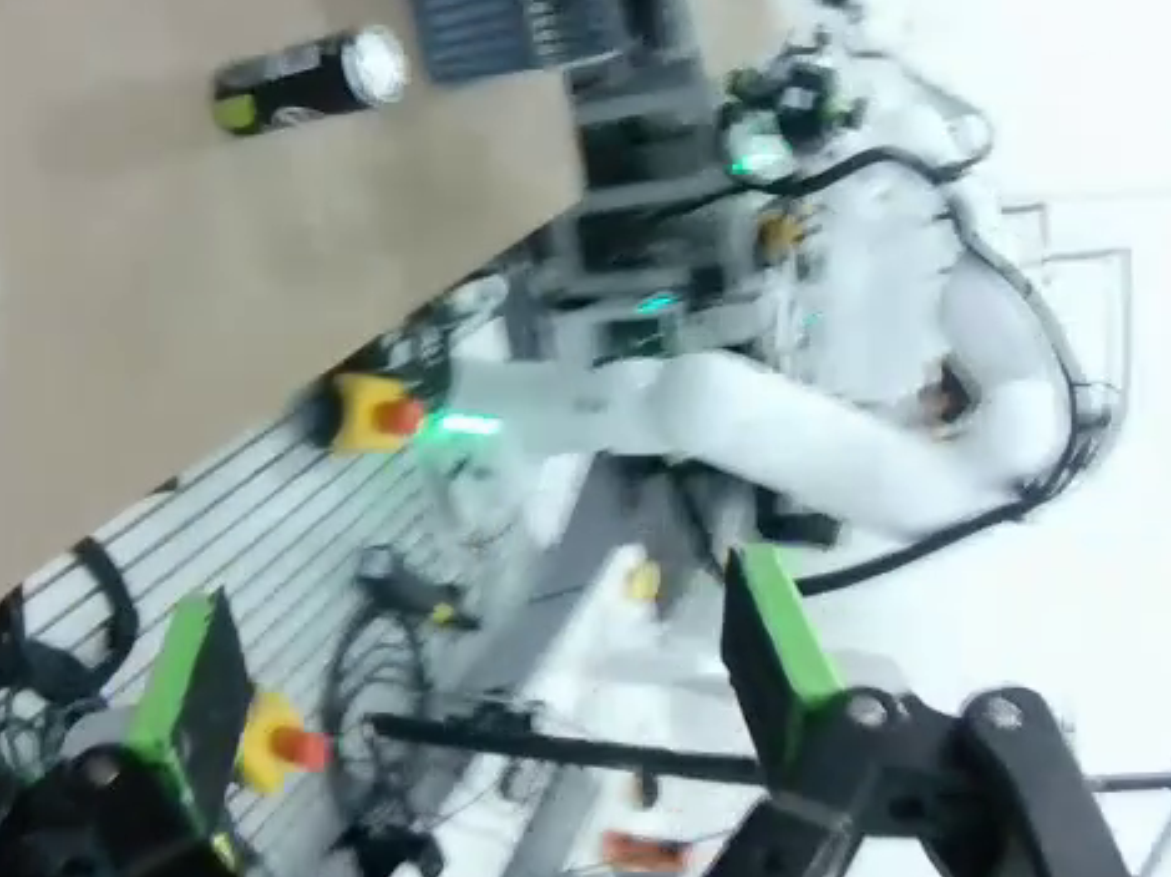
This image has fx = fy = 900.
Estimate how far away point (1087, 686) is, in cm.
227.2
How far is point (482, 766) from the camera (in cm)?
101.5
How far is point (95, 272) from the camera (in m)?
0.55
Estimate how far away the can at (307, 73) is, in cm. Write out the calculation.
Actual size ≈ 5.2 cm
Edges: (301, 46), (318, 119)
Size in the image = √((318 - 301)² + (119 - 46)²) = 75 px
Distance from the camera = focal length × actual size / size in the image = 900 × 5.2 / 75 = 62.4 cm
